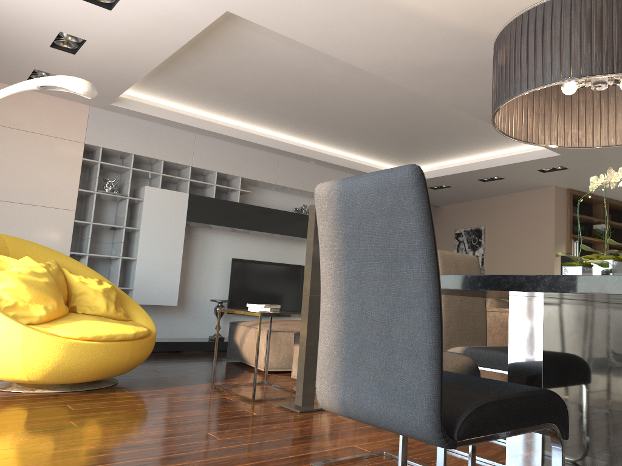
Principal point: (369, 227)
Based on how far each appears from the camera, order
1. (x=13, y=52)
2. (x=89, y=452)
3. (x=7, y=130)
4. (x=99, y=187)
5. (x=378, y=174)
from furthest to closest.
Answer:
(x=99, y=187) > (x=7, y=130) > (x=13, y=52) > (x=89, y=452) > (x=378, y=174)

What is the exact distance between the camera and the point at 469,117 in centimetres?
573

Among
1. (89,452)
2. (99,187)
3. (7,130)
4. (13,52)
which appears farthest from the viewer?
(99,187)

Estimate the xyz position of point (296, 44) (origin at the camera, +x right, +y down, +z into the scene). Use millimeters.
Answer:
(-587, -1477, 4306)

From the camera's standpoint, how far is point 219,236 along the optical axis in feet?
22.2

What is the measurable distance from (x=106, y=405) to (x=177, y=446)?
0.98 metres

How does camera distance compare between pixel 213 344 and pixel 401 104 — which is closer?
pixel 401 104

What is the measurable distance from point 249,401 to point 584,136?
252 centimetres

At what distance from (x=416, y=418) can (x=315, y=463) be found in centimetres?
126

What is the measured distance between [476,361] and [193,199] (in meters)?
4.59

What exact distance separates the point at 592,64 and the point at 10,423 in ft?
9.65

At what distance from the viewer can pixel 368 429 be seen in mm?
2833

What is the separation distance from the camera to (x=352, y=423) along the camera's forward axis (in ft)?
9.68

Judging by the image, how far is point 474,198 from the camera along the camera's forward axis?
9.05m

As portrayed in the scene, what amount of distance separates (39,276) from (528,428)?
132 inches

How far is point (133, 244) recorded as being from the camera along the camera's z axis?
5.86 metres

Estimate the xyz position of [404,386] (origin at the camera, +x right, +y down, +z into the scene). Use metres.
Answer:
(0.07, 0.33, 1.10)

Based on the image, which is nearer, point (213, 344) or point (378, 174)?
point (378, 174)

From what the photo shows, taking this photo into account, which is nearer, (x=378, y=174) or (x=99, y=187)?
(x=378, y=174)

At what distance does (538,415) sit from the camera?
49.6 inches

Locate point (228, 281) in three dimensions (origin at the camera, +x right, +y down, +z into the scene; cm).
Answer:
(-180, 69, 680)

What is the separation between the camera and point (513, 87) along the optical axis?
1.88m

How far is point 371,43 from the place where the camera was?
3.83 meters
